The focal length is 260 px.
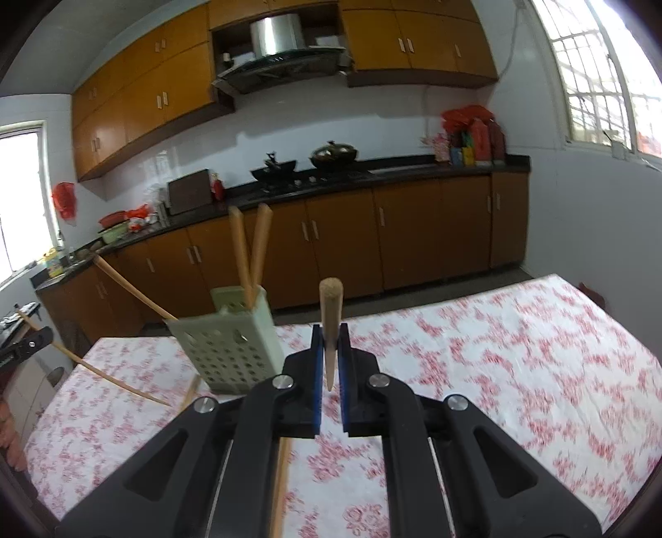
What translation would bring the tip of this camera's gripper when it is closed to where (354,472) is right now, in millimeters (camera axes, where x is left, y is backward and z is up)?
(-24, -71, -172)

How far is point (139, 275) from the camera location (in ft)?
4.867

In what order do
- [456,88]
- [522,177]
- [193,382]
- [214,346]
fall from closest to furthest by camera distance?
[214,346] < [193,382] < [522,177] < [456,88]

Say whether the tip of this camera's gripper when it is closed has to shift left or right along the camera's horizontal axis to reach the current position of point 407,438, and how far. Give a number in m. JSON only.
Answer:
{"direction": "right", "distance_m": 0.019}

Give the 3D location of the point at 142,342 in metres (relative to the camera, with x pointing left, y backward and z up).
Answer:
(0.431, -0.450, -0.167)

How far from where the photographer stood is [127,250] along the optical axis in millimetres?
1402

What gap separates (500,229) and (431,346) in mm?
1518

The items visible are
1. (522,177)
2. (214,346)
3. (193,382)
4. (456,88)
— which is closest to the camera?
(214,346)

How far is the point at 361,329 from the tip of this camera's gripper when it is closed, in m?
0.309

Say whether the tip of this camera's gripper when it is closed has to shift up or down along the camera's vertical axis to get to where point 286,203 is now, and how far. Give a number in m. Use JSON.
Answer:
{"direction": "up", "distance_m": 0.402}

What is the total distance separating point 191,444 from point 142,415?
15.38 inches

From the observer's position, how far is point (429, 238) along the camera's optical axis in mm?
1457

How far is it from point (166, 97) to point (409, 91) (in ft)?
5.923

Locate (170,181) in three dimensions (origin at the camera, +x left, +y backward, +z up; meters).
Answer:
(1.335, -1.727, 0.737)

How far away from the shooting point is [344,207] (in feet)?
4.508

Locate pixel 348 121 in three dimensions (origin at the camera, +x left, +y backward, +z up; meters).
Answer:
(-0.138, -1.666, 1.110)

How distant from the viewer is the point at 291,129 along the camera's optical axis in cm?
167.9

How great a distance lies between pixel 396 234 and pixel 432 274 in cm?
38.0

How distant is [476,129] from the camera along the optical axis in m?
1.341

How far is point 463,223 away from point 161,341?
1603mm

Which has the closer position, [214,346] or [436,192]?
[214,346]

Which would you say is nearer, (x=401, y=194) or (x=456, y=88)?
(x=401, y=194)

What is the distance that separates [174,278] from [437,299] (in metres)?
1.739

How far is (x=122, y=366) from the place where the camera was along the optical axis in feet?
1.246

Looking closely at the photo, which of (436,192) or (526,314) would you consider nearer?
(526,314)

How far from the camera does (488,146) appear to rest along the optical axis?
137.1cm
